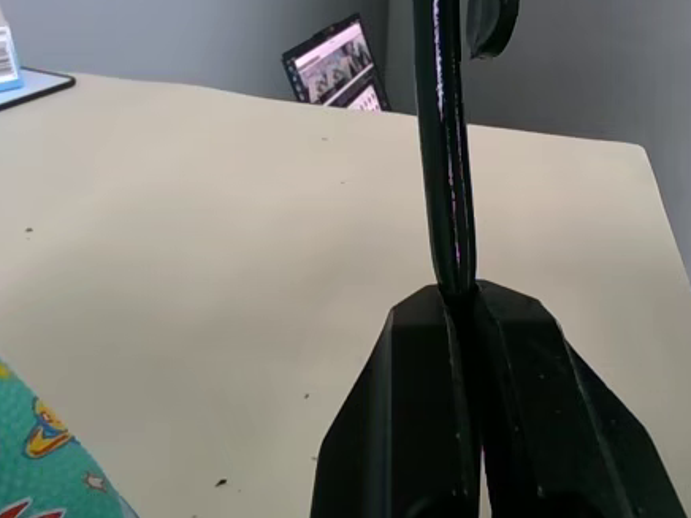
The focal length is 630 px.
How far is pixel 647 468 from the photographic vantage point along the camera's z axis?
0.06 meters

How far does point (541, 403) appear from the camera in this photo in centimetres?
6.5

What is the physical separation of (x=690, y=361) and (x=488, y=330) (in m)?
0.27

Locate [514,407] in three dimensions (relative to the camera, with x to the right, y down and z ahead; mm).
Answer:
(18, 16, 65)

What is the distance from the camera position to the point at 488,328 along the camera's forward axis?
7.8cm

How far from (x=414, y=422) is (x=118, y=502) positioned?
103 millimetres

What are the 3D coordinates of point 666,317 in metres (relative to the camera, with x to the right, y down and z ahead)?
(0.172, 0.032, 0.325)

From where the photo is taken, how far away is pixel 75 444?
0.14 meters

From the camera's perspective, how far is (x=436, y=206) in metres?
0.09

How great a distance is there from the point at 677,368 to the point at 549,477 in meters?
0.27

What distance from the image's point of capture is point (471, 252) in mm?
93

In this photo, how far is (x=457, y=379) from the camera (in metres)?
0.07

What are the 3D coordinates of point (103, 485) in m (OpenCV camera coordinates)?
(-0.053, 0.050, 0.143)

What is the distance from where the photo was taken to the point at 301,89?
75.4 centimetres

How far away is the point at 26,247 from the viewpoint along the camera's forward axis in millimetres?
372
